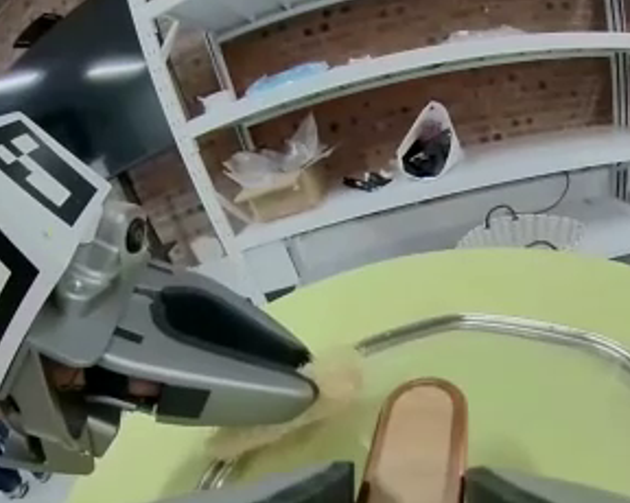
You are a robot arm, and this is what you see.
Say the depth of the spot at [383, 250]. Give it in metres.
1.800 m

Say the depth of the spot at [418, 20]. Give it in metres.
1.409 m

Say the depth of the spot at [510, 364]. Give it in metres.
0.189 m

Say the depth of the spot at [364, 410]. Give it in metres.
0.211 m

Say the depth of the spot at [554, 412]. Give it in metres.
0.144 m

